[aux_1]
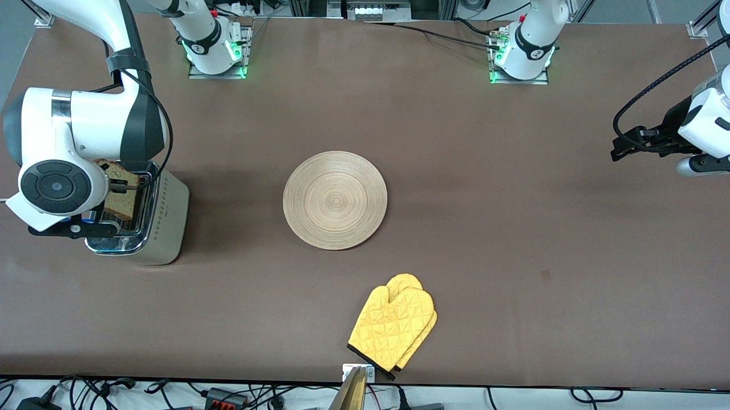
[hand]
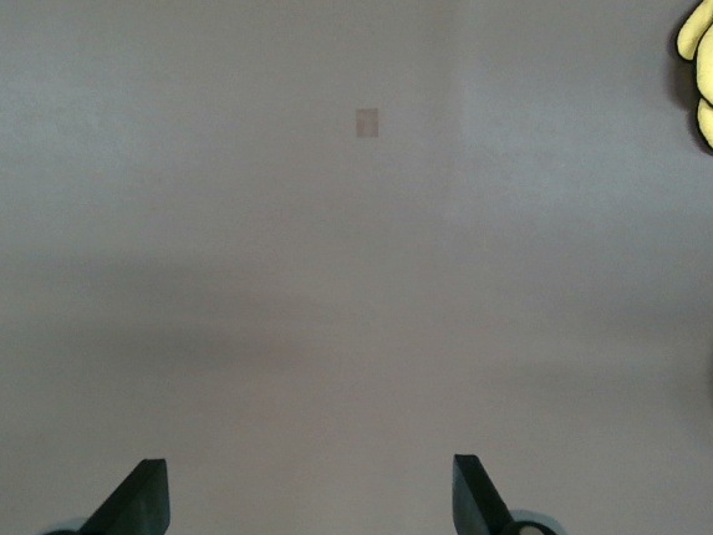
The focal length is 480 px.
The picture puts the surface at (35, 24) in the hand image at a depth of 20 inches.
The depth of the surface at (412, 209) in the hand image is 21 inches.
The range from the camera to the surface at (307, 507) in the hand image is 23 inches.
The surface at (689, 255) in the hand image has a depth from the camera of 22 inches.
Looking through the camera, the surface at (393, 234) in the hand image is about 21 inches away.
